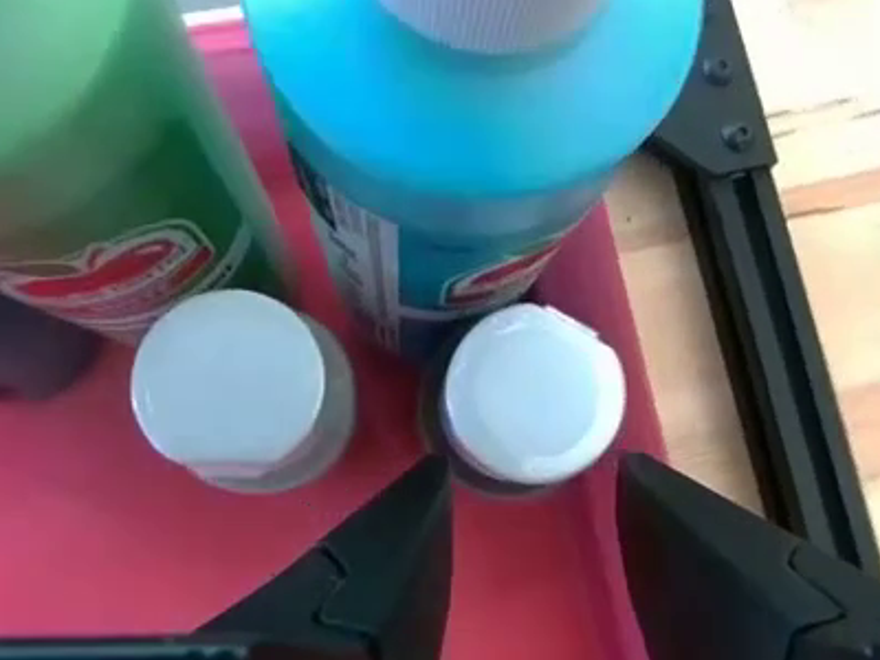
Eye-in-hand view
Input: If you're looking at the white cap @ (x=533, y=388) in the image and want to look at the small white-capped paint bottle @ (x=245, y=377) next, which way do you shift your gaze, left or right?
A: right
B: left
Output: B
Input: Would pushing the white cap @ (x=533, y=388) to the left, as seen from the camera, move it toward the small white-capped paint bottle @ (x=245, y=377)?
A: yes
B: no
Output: A
